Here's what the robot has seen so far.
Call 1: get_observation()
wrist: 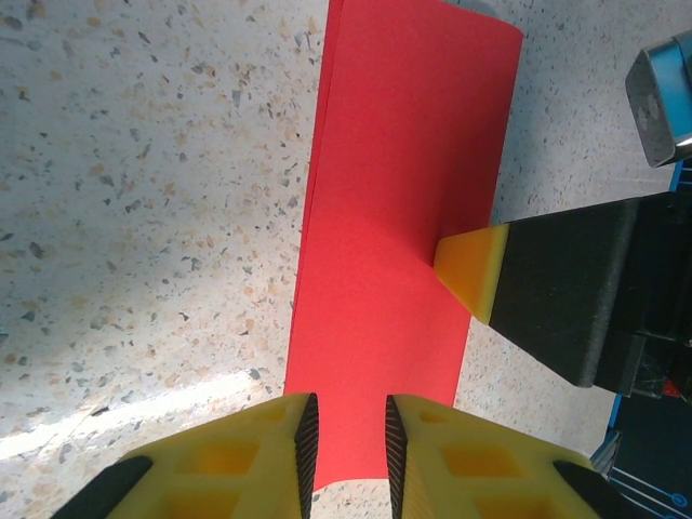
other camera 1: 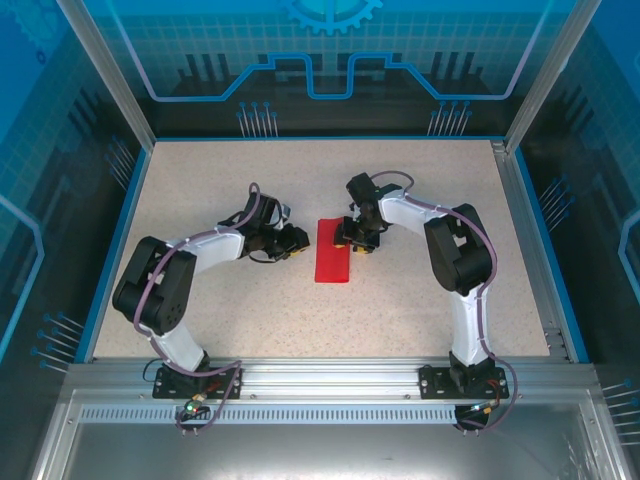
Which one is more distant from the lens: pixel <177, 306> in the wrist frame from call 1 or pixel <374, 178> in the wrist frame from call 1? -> Pixel <374, 178> in the wrist frame from call 1 is farther.
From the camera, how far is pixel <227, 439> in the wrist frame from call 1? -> Maybe 70 mm.
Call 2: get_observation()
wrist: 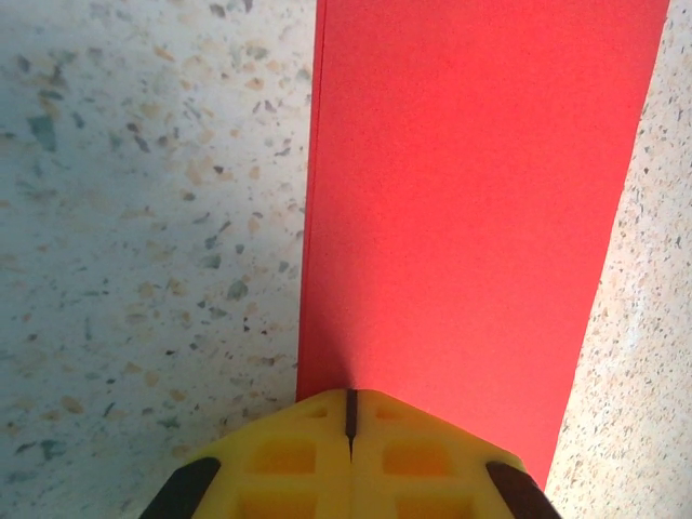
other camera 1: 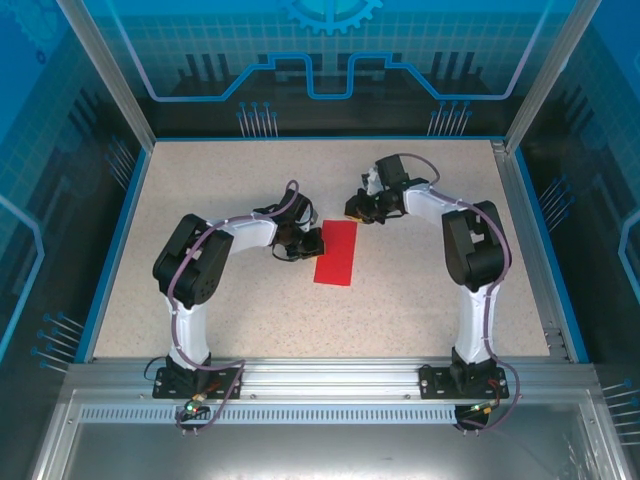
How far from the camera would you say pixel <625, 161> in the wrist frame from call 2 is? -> Looks like 130 mm.
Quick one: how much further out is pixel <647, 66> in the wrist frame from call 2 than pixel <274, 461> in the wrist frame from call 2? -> Approximately 51 mm.
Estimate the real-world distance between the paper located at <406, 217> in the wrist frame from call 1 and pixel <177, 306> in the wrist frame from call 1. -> It comes to 95 mm.
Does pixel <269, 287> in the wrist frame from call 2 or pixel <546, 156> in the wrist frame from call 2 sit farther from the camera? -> Looks like pixel <546, 156> in the wrist frame from call 2.
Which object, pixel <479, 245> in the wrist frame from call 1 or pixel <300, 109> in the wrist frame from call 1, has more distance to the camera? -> Pixel <479, 245> in the wrist frame from call 1 is more distant.
